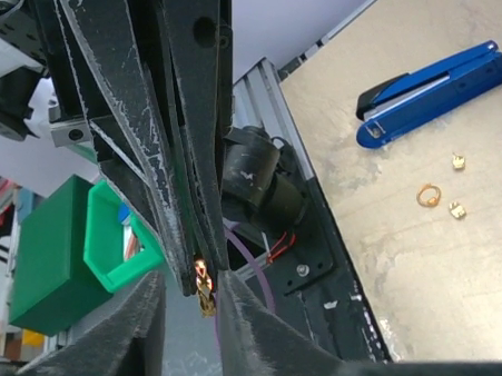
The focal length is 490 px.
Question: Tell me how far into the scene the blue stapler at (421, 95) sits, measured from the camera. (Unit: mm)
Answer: 484 millimeters

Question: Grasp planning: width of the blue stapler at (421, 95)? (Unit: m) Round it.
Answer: 0.05 meters

